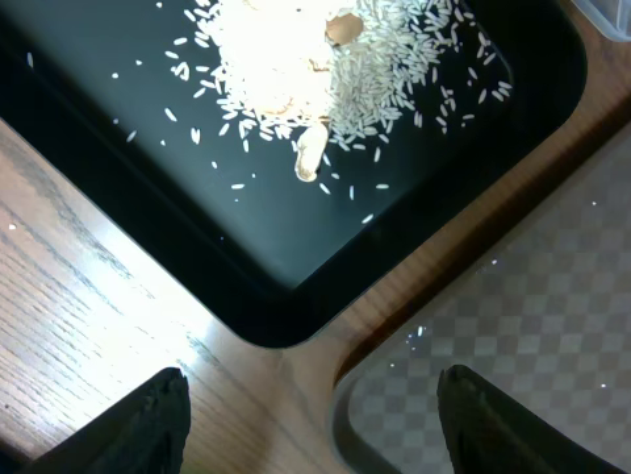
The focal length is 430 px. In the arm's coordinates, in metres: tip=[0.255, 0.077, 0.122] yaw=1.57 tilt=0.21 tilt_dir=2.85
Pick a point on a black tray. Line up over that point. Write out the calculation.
Black tray: at (276, 257)
Where the gripper would land: (294, 239)
Offset right in the picture ≈ -0.009 m
Offset up in the picture ≈ -0.009 m
Picture right, in the arm's axes = (cos(yaw), sin(yaw)) = (cos(1.57), sin(1.57)) = (0.001, 1.000)
Picture up, in the arm's axes = (-sin(yaw), cos(yaw)) = (-1.000, 0.001)
Move = offset right × picture right + offset up × picture up = -0.009 × (0.001, 1.000) + (-0.009) × (-1.000, 0.001) = (0.009, -0.009) m
New position = tip + move = (0.255, 0.077) + (0.009, -0.009) = (0.264, 0.068) m
Distance to move = √(0.009² + (-0.009)²) = 0.013 m
Lined up already (within 0.02 m)? 0.013 < 0.02, so yes
